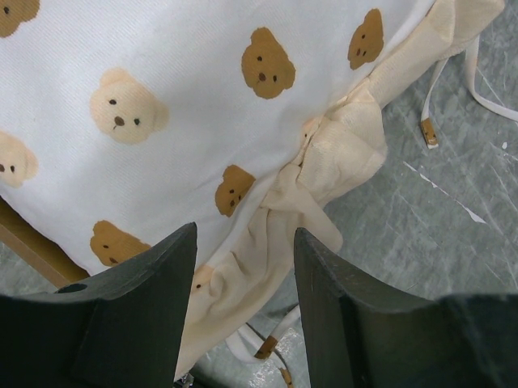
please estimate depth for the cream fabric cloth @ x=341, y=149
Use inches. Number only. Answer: 9.2
